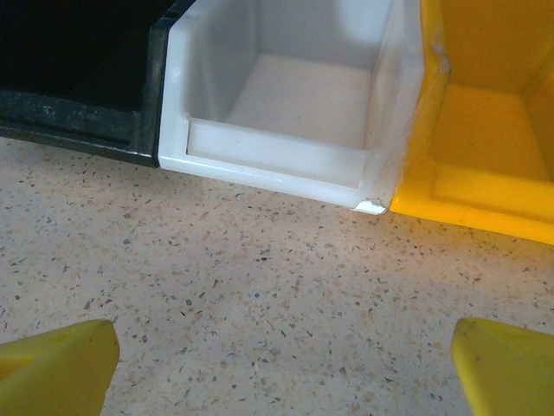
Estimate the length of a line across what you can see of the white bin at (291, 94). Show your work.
True size ≈ 11.8 cm
Opposite edges: (165, 84), (414, 108)
Size in pixels = √((414 − 165)² + (108 − 84)²) = 250 px
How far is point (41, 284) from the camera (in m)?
0.166
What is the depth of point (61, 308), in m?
0.159
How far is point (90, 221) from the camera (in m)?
0.189
